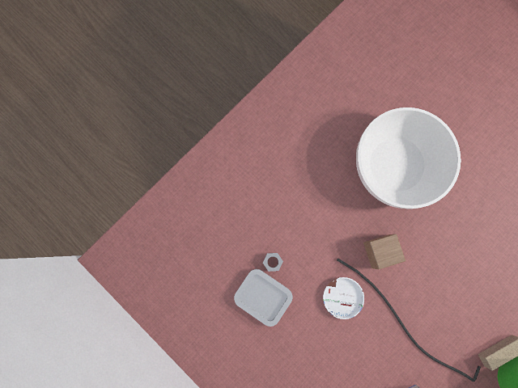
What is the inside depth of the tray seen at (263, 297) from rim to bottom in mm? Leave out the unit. 8
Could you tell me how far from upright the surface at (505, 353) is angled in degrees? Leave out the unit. 90
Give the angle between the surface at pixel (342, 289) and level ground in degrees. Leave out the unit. 0
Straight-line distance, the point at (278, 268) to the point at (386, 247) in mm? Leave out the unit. 194
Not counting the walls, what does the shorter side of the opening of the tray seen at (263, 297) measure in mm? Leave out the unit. 57
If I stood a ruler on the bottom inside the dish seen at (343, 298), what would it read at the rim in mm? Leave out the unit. 9
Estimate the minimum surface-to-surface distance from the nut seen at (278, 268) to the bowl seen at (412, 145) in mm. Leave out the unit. 195
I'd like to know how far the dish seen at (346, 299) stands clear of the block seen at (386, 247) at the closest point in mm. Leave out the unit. 39
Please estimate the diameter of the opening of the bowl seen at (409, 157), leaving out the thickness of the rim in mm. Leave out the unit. 168
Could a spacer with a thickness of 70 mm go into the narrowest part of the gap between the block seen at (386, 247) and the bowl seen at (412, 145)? No.
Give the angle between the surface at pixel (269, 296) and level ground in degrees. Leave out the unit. 0
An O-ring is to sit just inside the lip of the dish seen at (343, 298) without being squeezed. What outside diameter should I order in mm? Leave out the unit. 71
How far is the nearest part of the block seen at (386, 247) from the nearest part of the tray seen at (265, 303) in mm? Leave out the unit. 155
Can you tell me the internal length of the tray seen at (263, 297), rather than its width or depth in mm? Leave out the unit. 73
